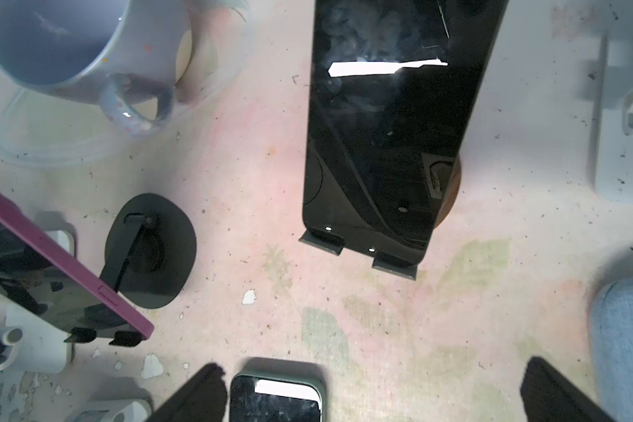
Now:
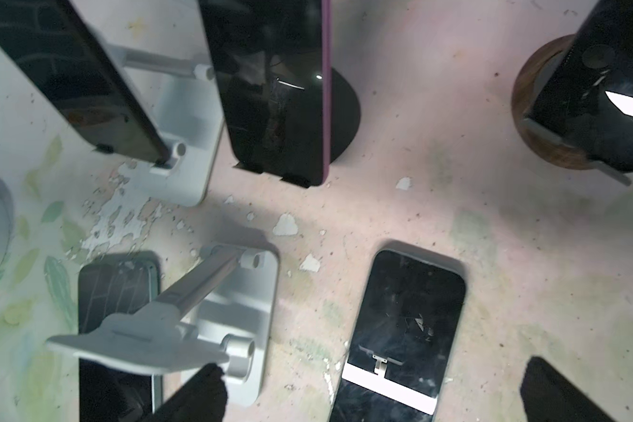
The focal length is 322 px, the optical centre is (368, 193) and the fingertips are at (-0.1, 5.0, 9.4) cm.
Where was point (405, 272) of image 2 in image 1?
[261, 394]
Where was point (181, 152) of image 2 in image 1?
[14, 338]
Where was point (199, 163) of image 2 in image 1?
[52, 331]
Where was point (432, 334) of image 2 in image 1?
out of view
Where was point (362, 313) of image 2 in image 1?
out of view
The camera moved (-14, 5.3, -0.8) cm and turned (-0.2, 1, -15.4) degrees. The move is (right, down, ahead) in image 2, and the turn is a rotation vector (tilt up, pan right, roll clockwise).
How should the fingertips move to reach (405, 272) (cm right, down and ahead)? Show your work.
Match in image 1: (261, 394)
Lens distortion: small
With the camera's turn undone = (261, 394) rotated by (0.2, -1, 15.4) degrees = (205, 357)
Shift in x = 205 - 405 = -200 px
Pixels from centre = 205 - 368 = -163 px
Depth = (focal length · move right - pixels from centre · move ahead) / shift = (322 · (-14) - (-163) · (-0.8)) / (-200) = (-4508 - 130.4) / (-200) = -4638.4 / (-200) = 23.2 cm
Right of the camera ≈ 2.6 cm
Down from the camera ≈ 5.3 cm
From the fingertips = (right, down, depth) - fingertips = (2.6, 5.3, 23.2) - (-0.1, 5.0, 9.4) = (2.7, 0.3, 13.8) cm
Between the fingers? no
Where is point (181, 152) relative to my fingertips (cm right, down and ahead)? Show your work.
Match in image 1: (14, 338)
Lens distortion: small
With the camera's turn undone = (14, 338) rotated by (0.2, -1, 15.4) degrees = (-25, 238)
Shift in x = -25 - 181 = -206 px
Pixels from centre = -25 - 368 = -393 px
Depth = (focal length · move right - pixels from centre · move ahead) / shift = (322 · (-14) - (-393) · (-0.8)) / (-206) = (-4508 - 314.4) / (-206) = -4822.4 / (-206) = 23.4 cm
Right of the camera ≈ -13.7 cm
Down from the camera ≈ -2.8 cm
From the fingertips = (right, down, depth) - fingertips = (-13.7, -2.8, 23.4) - (-0.1, 5.0, 9.4) = (-13.6, -7.8, 14.0) cm
Between the fingers? no
